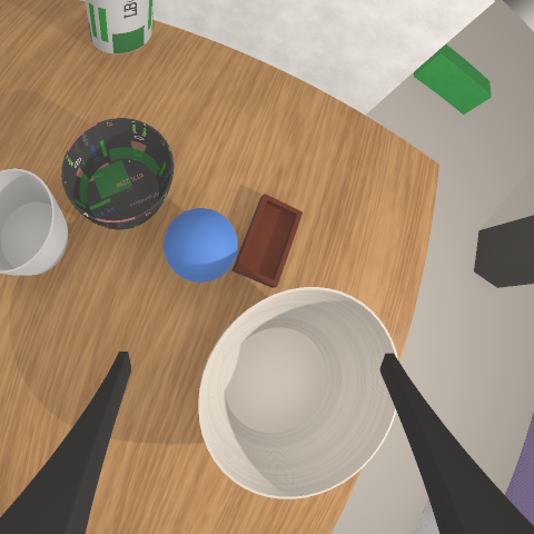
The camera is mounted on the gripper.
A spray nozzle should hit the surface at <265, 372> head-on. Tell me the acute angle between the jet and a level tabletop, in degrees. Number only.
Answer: 90
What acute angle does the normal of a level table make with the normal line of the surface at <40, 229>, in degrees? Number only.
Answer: 0
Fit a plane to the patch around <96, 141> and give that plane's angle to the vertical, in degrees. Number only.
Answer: 7
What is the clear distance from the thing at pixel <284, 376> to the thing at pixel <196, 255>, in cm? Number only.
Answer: 4
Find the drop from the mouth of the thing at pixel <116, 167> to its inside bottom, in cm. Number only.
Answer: 5
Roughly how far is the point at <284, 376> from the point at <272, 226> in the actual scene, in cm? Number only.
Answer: 13
